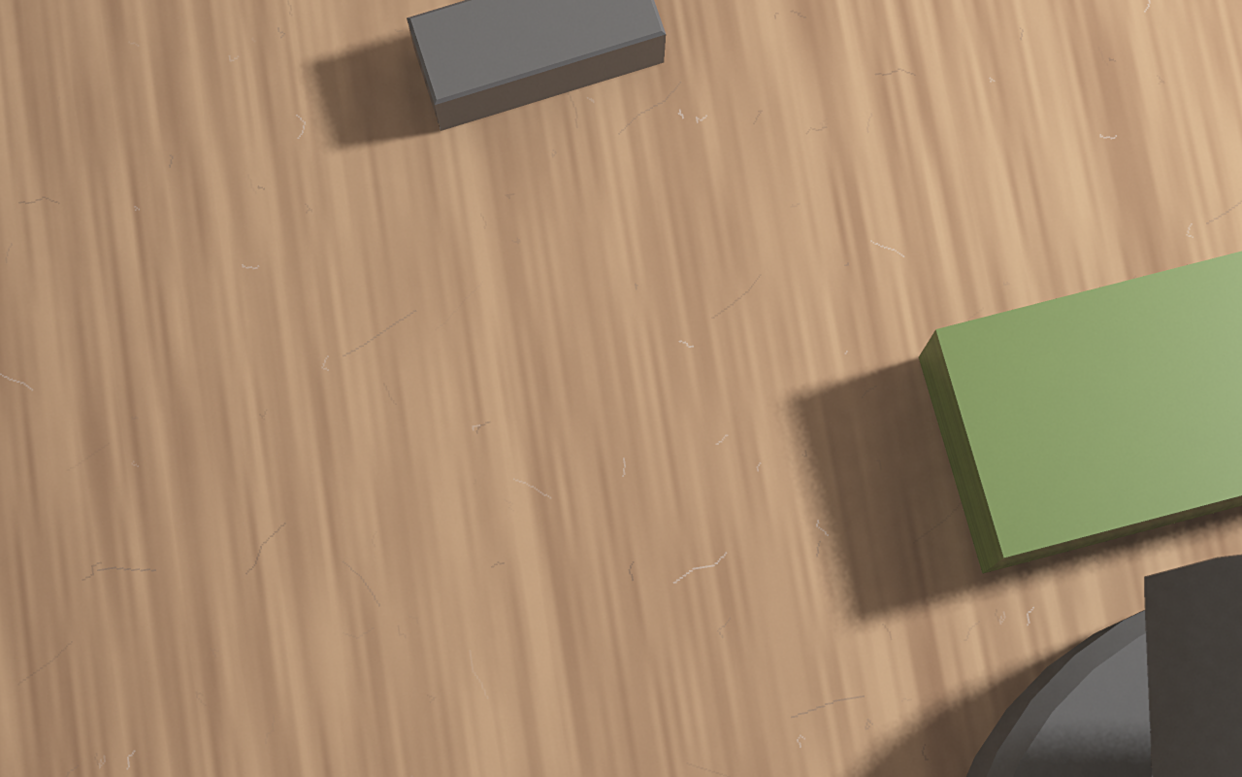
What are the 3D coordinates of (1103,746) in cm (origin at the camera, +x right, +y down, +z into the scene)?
(9.1, 6.8, 41.9)

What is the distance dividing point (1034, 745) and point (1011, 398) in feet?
0.228

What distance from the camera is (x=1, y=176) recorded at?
47.7 centimetres

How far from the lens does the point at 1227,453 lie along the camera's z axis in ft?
1.444

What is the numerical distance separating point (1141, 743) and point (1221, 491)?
0.179 ft

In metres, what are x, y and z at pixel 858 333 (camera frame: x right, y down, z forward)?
(0.051, -0.012, 0.471)

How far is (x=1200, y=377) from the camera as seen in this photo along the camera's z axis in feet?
1.454

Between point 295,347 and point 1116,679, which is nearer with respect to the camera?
point 1116,679

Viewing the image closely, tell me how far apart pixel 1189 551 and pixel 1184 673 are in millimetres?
145

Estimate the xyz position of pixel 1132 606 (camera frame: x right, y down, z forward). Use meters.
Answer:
(0.106, 0.045, 0.459)

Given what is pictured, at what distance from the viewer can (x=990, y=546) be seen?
44.6 cm

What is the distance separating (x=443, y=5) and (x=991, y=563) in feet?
0.556

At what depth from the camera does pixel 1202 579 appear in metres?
0.318

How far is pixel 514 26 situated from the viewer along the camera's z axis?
46.5 cm

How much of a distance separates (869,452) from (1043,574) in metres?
0.044

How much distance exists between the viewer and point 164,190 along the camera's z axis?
18.76 inches

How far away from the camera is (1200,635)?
0.318m

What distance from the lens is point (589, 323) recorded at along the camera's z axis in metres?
0.471

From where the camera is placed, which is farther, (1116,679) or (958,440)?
(958,440)

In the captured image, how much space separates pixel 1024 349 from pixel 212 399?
16.9 centimetres

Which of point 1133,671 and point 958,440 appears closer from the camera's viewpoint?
point 1133,671
